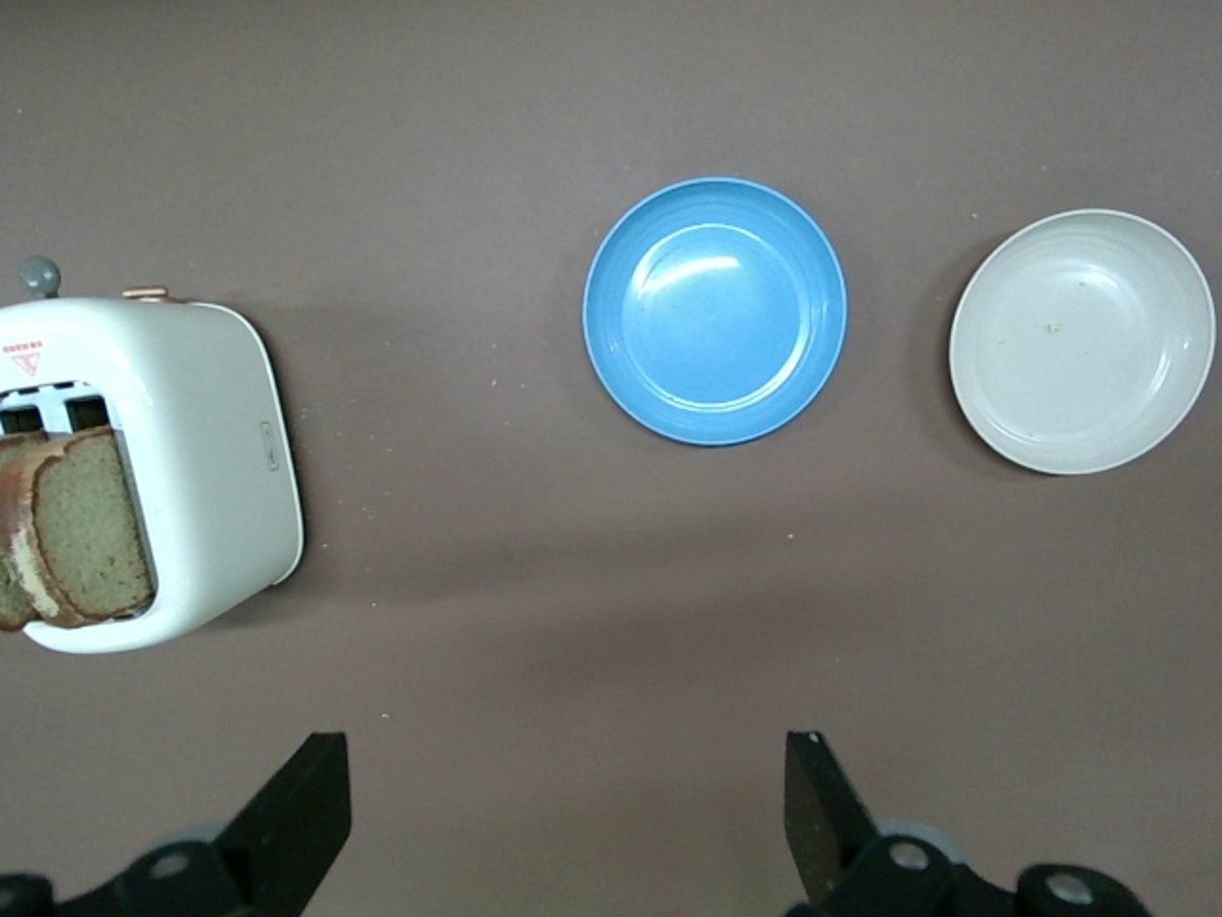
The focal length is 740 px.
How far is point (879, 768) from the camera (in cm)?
63.5
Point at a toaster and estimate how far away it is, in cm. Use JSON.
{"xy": [159, 367], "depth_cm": 45.2}
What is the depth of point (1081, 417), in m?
0.577
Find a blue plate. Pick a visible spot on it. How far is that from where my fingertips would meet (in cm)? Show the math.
Where the fingertips would meet: pixel (570, 746), depth ≈ 16.4 cm
Blue plate: pixel (715, 287), depth ≈ 57.2 cm
Forward = object depth − fingertip depth = 57.2 − 16.4 = 40.8 cm
Right of the fingertips ≈ 8.6 cm
Down from the fingertips ≈ -20.1 cm
Distance = √(forward² + right² + down²) = √(40.8² + 8.6² + (-20.1)²) = 46.3 cm
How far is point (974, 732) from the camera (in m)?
0.628
